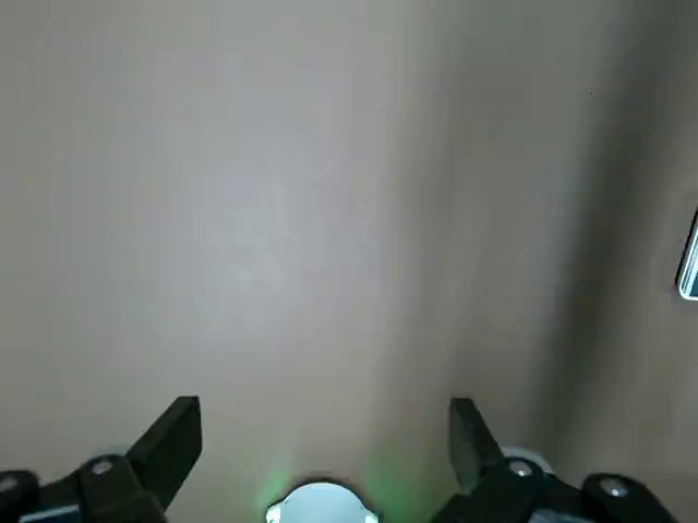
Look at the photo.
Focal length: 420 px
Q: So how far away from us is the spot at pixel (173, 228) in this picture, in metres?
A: Approximately 0.587m
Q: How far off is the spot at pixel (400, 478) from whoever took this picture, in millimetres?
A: Approximately 703mm
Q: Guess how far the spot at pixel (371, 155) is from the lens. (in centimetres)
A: Approximately 56.0cm
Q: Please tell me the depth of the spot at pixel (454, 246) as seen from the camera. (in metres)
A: Approximately 0.594m
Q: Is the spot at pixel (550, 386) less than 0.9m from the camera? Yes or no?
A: Yes
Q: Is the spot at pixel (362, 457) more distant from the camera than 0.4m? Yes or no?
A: Yes
